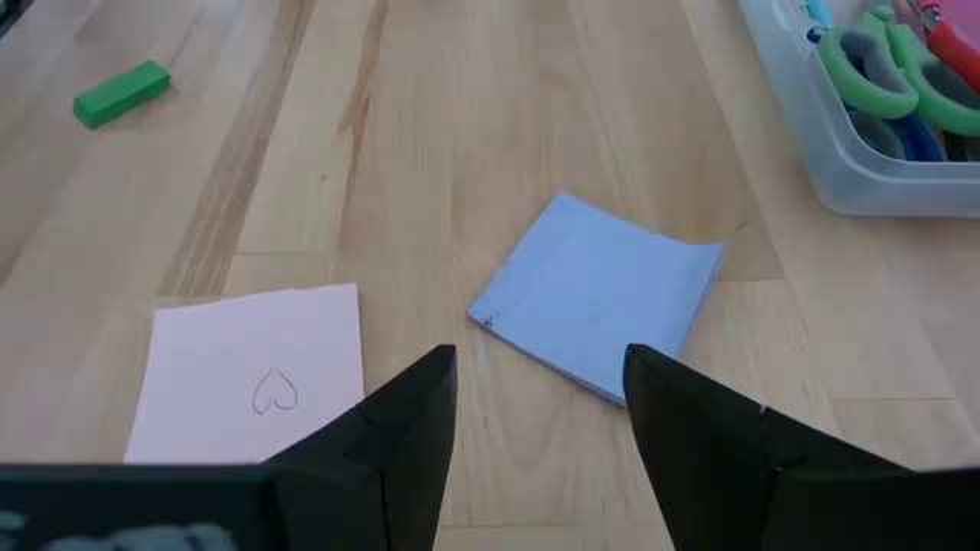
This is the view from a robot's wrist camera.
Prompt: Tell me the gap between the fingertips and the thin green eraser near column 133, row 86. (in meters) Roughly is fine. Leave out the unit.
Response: 0.28

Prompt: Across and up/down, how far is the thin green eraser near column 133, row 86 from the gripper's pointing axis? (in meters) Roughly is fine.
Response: left 0.20 / up 0.06

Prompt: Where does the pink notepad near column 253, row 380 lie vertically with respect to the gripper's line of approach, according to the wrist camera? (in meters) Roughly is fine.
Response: down 0.04

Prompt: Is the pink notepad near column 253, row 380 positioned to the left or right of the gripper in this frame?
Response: left

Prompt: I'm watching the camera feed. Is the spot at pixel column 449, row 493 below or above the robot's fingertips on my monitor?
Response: Below.

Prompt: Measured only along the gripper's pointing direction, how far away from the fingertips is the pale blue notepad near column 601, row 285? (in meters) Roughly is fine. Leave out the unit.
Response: 0.09

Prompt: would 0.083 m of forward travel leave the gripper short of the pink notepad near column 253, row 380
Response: Nope.

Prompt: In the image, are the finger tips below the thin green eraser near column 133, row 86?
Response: Yep.

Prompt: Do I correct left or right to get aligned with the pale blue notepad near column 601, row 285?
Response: right

